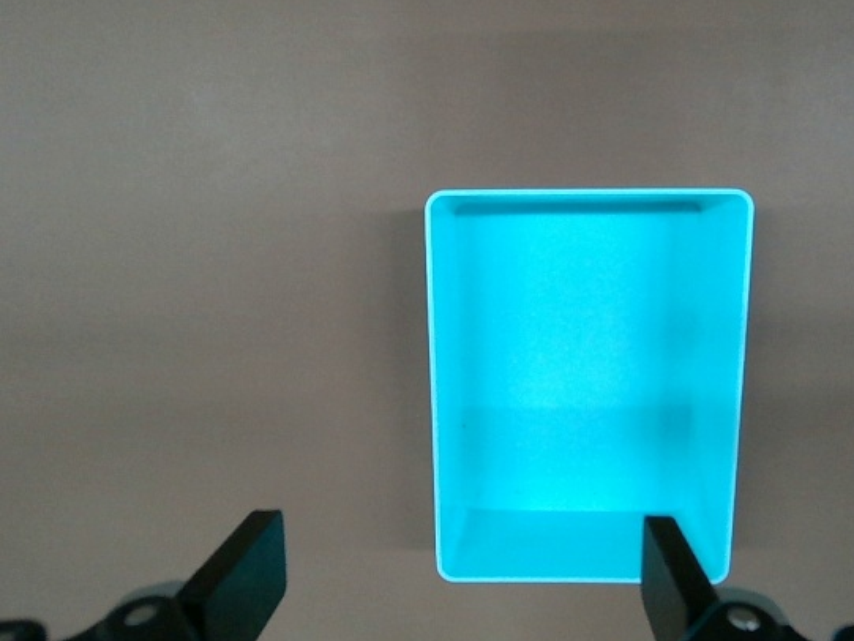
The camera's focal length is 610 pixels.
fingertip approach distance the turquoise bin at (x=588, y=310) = 39.7 cm.
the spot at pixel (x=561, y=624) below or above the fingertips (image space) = Below.
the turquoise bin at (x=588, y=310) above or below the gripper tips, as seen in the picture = Above.
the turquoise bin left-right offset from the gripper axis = 8.6 cm to the right.
